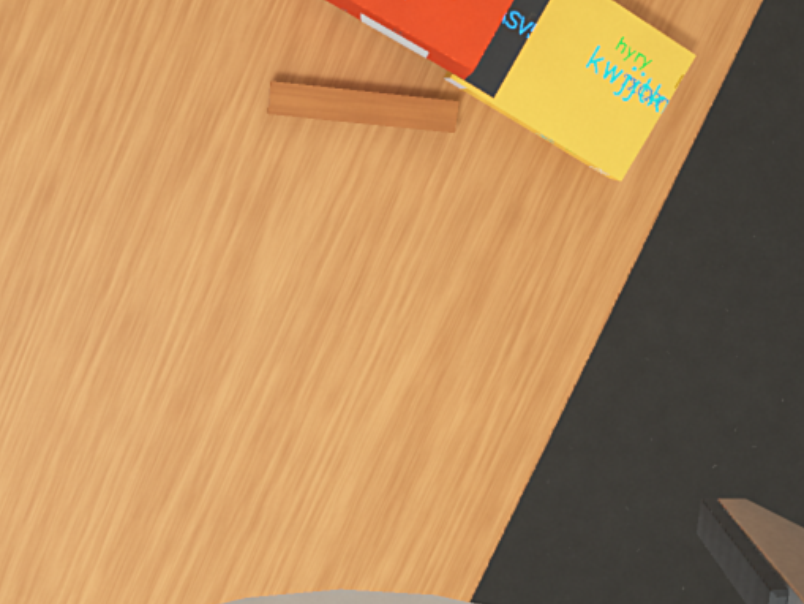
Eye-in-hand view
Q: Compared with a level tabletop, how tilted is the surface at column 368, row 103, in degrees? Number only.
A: 0
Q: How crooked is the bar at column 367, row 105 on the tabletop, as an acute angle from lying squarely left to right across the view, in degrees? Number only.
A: 7
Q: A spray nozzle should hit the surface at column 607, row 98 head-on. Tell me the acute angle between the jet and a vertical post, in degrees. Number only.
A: 0
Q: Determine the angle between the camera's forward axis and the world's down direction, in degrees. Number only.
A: 18
